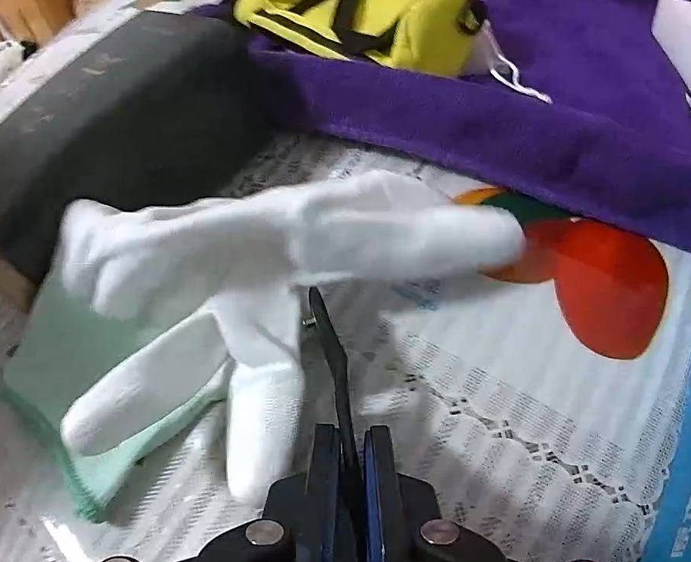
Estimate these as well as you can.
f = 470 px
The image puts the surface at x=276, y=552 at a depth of sixty-nine millimetres.
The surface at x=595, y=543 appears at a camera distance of one hundred one millimetres.
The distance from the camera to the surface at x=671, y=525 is eighty-five millimetres.
